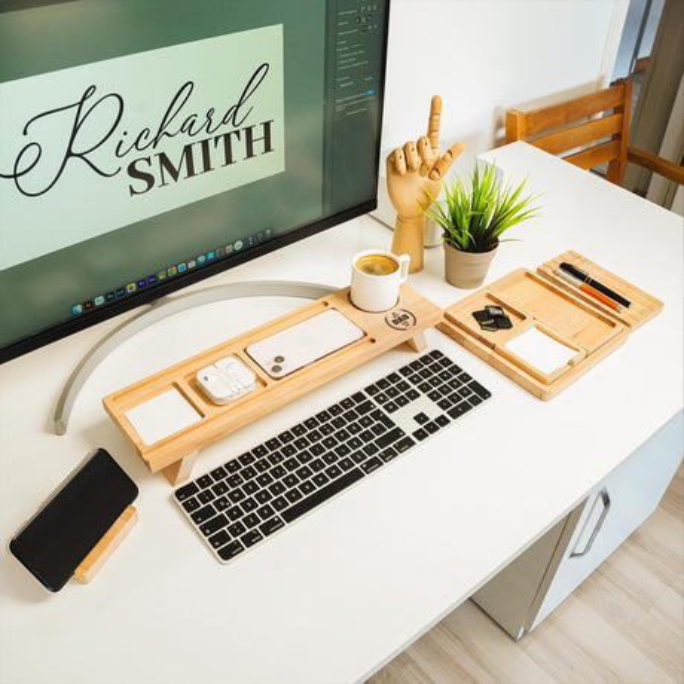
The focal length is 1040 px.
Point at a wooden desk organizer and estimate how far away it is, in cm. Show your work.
Position in the image: (266, 387)
Edges: (130, 437), (430, 304)
Span in pixels = √((430 − 130)² + (437 − 304)²) = 328 px
Physical span ≈ 41.0 cm
Depth = focal length × physical span ÷ span in pixels = 1040 × 41.0 ÷ 328 = 130.0 cm
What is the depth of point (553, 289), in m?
1.566
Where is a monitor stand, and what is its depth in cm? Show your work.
Position in the image: (164, 311)
Edges: (60, 394), (336, 287)
Span in pixels = √((336 − 60)² + (394 − 287)²) = 296 px
Physical span ≈ 40.6 cm
Depth = focal length × physical span ÷ span in pixels = 1040 × 40.6 ÷ 296 = 142.6 cm
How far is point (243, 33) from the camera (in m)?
1.220
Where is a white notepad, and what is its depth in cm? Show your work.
Position in the image: (162, 417)
Edges: (131, 424), (194, 408)
Span in pixels = √((194 − 131)² + (424 − 408)²) = 65 px
Physical span ≈ 7.8 cm
Depth = focal length × physical span ÷ span in pixels = 1040 × 7.8 ÷ 65 = 124.8 cm
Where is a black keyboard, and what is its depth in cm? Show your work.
Position in the image: (326, 454)
Edges: (195, 528), (466, 373)
Span in pixels = √((466 − 195)² + (528 − 373)²) = 312 px
Physical span ≈ 38.1 cm
Depth = focal length × physical span ÷ span in pixels = 1040 × 38.1 ÷ 312 = 127.0 cm
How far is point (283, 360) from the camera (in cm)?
133.6
